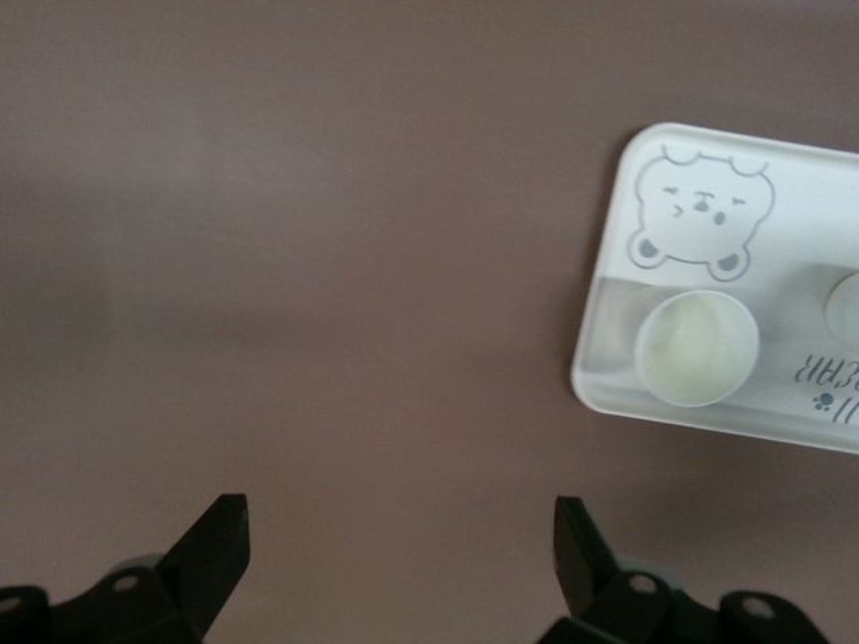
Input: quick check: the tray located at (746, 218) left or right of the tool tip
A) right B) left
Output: A
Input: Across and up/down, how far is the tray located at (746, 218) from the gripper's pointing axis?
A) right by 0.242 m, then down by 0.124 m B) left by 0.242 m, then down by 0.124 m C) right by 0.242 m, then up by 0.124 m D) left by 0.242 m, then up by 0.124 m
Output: C
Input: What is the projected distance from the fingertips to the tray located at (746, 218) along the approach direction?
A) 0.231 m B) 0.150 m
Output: A
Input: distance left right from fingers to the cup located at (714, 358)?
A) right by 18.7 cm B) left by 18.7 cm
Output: A
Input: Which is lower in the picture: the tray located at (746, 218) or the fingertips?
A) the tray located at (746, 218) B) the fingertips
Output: B
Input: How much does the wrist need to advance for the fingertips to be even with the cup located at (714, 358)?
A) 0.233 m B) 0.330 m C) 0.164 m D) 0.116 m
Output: C
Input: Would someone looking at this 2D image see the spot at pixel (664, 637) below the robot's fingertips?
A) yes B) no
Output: A
